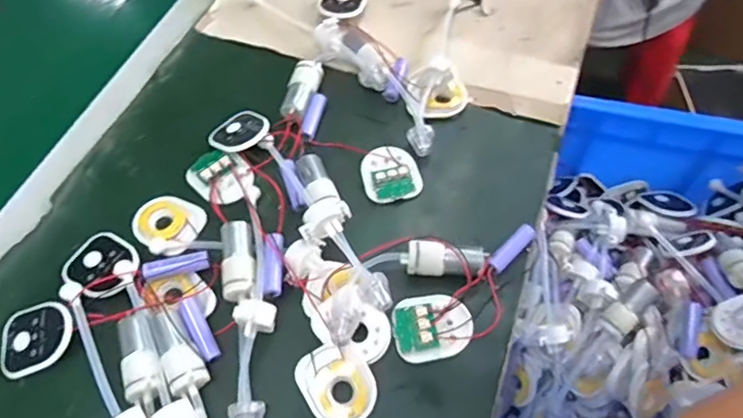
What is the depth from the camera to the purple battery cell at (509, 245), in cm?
44.4
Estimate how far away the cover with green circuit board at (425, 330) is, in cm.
41.0
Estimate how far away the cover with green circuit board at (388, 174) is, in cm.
48.8
